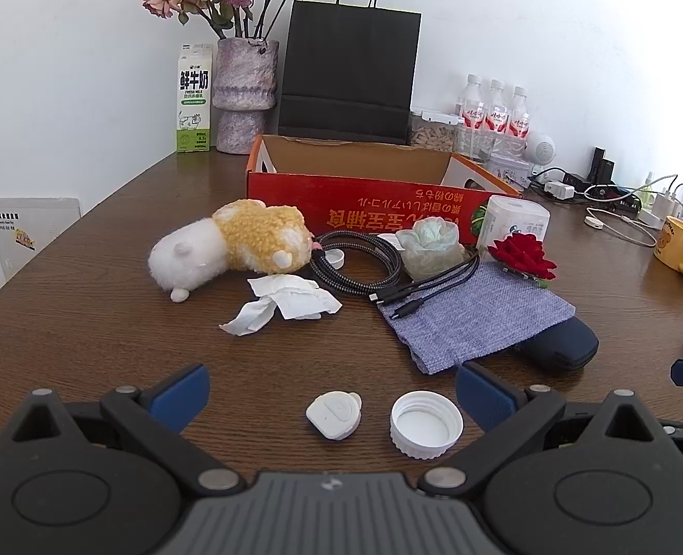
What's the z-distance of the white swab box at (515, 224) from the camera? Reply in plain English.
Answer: The white swab box at (515, 224) sits about 345 mm away.
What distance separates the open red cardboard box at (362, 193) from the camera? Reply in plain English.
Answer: Estimated at 403 mm.
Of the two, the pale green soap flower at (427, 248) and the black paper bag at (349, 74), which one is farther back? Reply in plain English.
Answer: It would be the black paper bag.
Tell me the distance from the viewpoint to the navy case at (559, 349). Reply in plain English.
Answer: Around 251 mm.
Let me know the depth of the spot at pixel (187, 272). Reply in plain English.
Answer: Around 287 mm.
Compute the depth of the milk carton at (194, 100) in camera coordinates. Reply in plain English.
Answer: 692 mm, roughly.
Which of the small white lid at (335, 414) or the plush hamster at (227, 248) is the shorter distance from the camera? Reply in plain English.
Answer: Closer: the small white lid
